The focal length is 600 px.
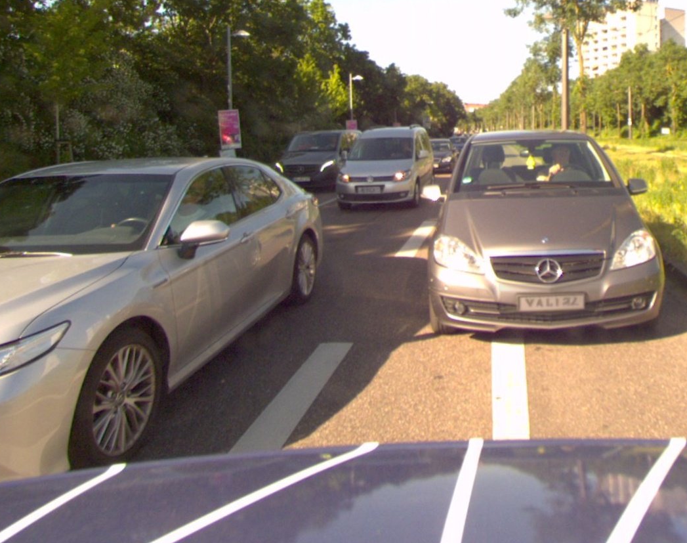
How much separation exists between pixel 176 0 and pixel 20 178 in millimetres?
11594

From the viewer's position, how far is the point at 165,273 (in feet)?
12.7

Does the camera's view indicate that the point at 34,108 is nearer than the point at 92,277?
No

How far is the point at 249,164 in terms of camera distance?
33.0m

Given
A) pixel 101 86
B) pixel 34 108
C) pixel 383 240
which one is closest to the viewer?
pixel 383 240

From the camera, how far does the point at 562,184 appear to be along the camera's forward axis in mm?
5068

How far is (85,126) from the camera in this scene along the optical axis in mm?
23134

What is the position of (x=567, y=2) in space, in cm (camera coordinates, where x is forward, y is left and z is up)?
(1837, -771, 911)

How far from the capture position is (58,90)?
796 inches

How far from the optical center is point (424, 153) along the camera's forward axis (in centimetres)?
1447

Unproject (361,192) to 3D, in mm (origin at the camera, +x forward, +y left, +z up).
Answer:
(12533, -460, 1600)

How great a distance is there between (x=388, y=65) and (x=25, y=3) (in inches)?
1691

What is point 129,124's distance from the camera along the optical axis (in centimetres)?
2616

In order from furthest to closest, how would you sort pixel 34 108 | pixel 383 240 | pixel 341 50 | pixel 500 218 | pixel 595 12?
pixel 341 50 > pixel 34 108 > pixel 595 12 > pixel 383 240 > pixel 500 218

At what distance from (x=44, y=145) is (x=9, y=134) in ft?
4.08

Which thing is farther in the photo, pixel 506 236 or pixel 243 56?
pixel 243 56

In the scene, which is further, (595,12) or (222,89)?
(222,89)

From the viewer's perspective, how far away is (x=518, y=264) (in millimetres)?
4091

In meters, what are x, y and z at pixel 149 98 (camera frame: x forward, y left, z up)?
(28.35, 8.36, 7.84)

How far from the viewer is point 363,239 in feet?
33.3

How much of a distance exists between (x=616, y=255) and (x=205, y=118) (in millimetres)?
28598

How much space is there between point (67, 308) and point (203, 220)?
174 centimetres

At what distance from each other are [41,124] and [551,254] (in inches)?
880
